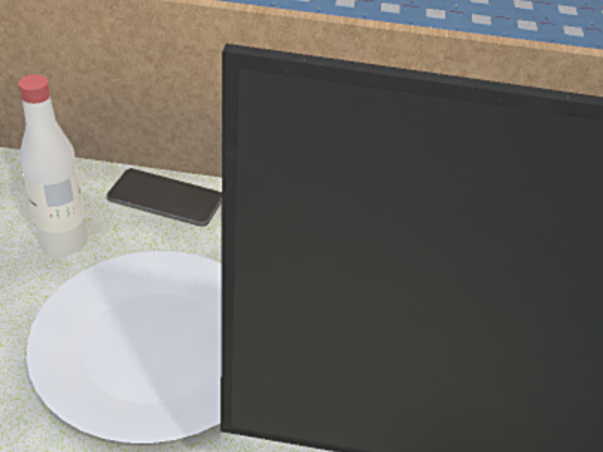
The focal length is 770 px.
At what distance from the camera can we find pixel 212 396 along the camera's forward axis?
80.0cm

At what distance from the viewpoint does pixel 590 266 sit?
0.45 m

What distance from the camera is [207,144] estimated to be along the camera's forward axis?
3.919 ft

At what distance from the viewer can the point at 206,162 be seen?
47.97 inches

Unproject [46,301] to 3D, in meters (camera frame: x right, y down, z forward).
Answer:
(-0.290, 0.086, 0.866)

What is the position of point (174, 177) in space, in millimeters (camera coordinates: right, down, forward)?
(-178, -68, 1077)

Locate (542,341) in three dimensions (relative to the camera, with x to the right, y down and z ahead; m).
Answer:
(0.157, 0.075, 0.500)

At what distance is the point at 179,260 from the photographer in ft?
3.06

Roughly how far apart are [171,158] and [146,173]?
158mm

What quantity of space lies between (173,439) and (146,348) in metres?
0.13

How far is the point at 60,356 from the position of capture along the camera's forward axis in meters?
0.82

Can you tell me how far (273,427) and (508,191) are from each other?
29.6cm

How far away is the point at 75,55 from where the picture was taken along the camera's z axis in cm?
111.7

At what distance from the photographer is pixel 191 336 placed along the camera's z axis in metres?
0.86

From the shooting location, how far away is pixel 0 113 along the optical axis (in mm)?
1204
